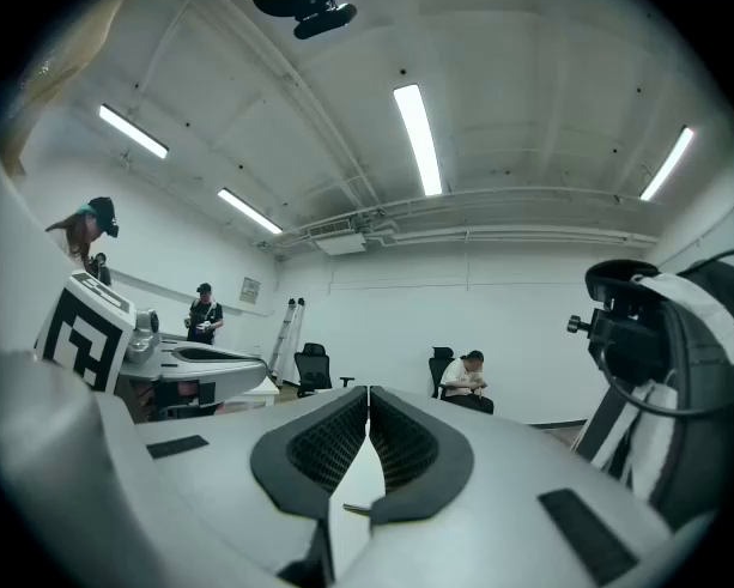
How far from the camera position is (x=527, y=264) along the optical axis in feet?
7.475

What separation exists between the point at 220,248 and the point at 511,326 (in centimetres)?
551.1

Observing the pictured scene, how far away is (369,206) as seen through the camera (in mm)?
3028

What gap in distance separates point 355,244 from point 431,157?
191.7 cm

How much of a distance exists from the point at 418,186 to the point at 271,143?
7.385 feet

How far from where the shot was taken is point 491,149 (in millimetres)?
1778

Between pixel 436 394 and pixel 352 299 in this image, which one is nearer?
pixel 436 394

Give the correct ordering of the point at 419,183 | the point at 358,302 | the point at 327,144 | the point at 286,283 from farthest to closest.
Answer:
the point at 286,283, the point at 358,302, the point at 419,183, the point at 327,144

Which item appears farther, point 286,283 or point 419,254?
point 286,283

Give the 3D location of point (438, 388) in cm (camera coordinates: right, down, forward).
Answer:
(92.8, 122.9, 210.1)

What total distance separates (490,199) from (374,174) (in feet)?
5.871

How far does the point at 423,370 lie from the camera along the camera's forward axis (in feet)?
8.182

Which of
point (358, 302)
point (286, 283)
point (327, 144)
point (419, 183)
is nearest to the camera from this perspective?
point (327, 144)

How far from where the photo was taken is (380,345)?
2851 mm

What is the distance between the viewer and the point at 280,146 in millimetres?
1952

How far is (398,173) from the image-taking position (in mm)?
2375

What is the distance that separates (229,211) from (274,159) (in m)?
1.867

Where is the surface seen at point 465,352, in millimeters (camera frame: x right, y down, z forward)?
(1407, 844, 2344)

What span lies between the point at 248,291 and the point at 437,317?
3.974 m

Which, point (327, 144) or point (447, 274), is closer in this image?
point (327, 144)

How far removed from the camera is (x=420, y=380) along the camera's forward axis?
8.095 ft

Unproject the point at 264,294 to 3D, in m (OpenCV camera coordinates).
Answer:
(-2.495, -0.001, 4.064)

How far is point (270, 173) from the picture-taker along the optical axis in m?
2.363
